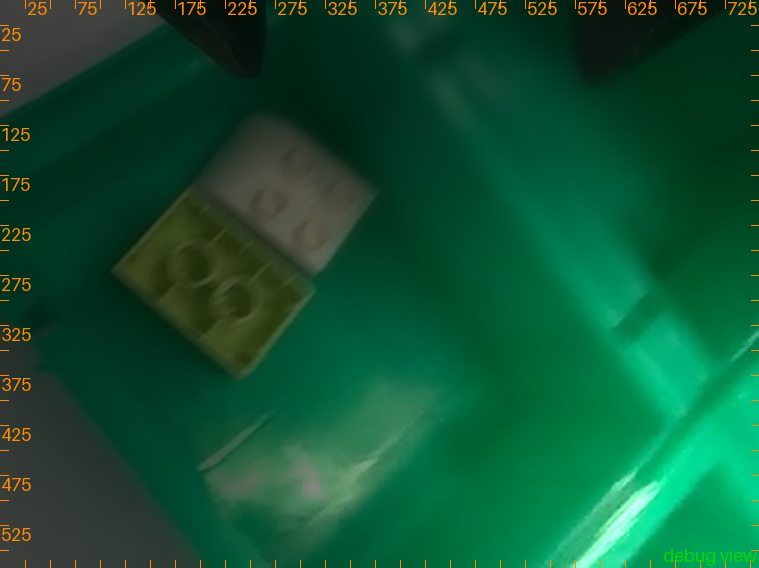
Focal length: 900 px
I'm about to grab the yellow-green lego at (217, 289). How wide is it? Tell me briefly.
About 3.3 cm.
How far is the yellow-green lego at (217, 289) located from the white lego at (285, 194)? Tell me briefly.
approx 3.5 cm
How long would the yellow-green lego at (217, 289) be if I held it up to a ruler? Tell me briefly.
Maybe 4.7 cm.
